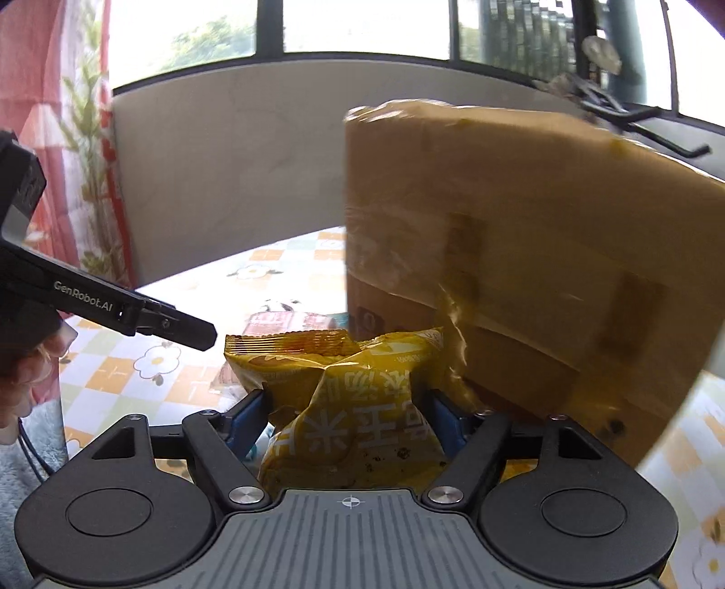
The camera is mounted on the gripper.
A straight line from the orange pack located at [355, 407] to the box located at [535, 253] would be 5.2 inches long.
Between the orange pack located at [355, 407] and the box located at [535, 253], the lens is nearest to the orange pack.
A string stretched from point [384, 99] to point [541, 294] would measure 44.1 inches.
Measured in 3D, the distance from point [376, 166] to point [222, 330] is 9.9 inches.
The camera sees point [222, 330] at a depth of 14.6 inches.
